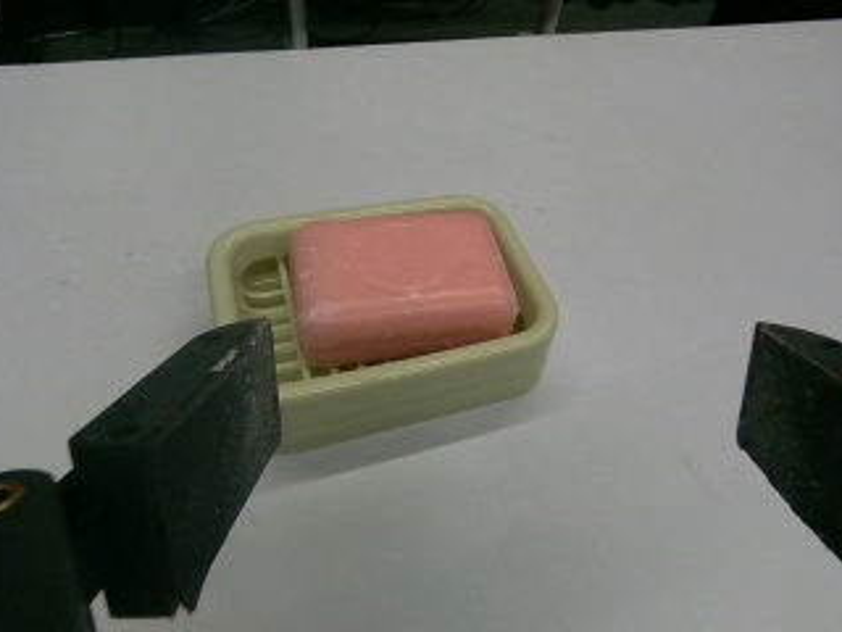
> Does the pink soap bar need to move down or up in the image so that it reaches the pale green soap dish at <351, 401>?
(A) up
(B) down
B
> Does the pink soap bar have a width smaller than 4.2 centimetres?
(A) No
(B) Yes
A
